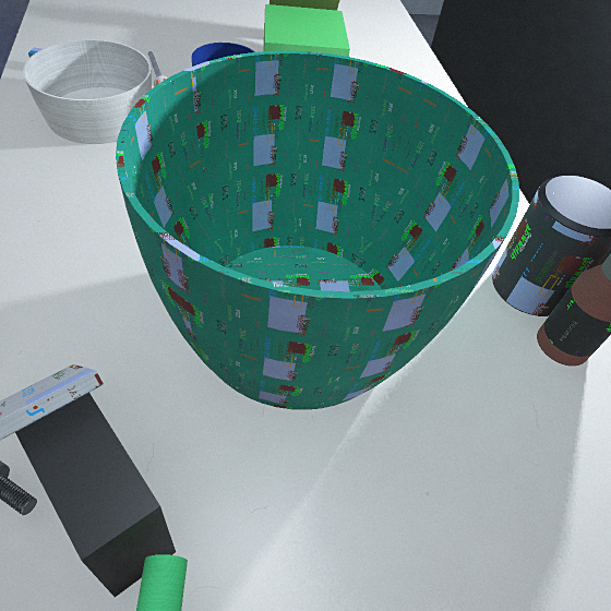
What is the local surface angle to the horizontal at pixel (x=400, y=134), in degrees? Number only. 86
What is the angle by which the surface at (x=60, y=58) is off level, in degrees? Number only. 83
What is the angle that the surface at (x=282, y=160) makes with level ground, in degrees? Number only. 80
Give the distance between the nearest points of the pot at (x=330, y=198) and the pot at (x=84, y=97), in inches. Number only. 8
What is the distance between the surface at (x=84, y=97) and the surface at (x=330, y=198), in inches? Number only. 14
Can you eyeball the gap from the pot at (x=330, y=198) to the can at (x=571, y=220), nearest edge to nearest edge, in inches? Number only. 3
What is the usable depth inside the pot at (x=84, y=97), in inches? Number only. 2
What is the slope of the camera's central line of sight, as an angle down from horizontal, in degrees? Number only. 51
